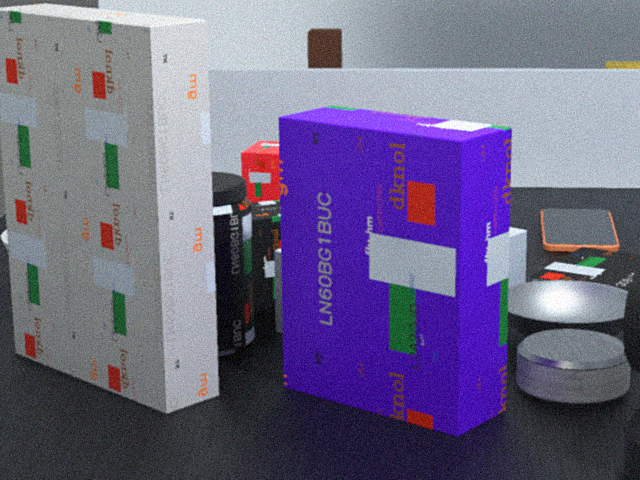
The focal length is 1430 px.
nearest pick (the can at (572, 368), the phone at (577, 230)) = the can
nearest pick (the surface at (579, 223), the box at (111, 198)) = the box at (111, 198)
nearest pick (the surface at (550, 154), the surface at (21, 29)) = the surface at (21, 29)
nearest pick (the surface at (83, 319), the surface at (424, 78)) = the surface at (83, 319)
depth of the surface at (537, 332) = 1.16 meters
the surface at (8, 304) distance to camera = 1.32 meters
distance between the surface at (550, 154) and the can at (572, 368) = 0.82 meters
